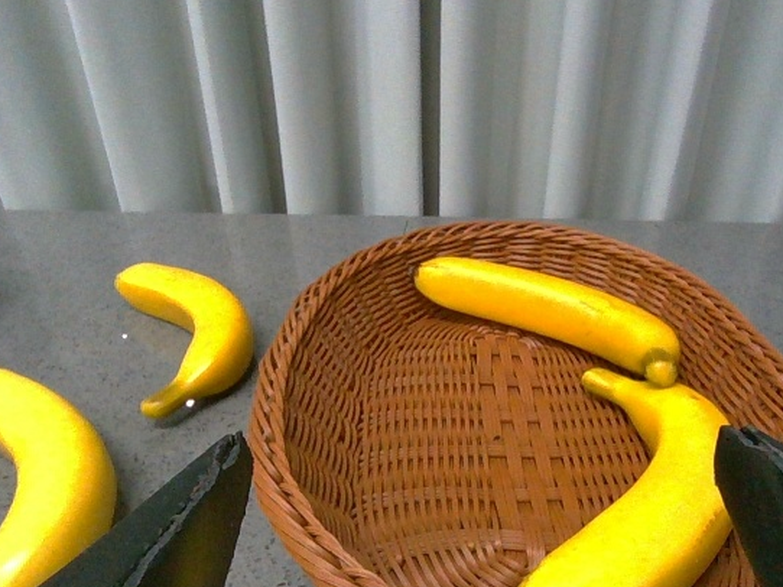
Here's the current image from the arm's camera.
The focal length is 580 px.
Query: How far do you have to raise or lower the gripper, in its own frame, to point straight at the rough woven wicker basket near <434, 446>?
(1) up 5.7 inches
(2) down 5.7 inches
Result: (2) down 5.7 inches
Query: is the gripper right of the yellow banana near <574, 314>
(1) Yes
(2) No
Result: (2) No
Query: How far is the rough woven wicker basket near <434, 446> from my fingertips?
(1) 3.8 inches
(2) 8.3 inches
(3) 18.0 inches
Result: (2) 8.3 inches
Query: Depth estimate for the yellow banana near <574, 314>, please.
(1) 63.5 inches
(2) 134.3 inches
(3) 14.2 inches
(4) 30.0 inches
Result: (3) 14.2 inches
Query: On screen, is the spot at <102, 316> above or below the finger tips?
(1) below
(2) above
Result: (2) above
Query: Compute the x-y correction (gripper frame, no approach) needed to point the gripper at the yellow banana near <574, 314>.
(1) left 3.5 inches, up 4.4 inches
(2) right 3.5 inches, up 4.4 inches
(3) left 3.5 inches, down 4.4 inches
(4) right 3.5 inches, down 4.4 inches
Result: (4) right 3.5 inches, down 4.4 inches
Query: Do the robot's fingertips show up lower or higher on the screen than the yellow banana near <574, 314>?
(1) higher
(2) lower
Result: (2) lower
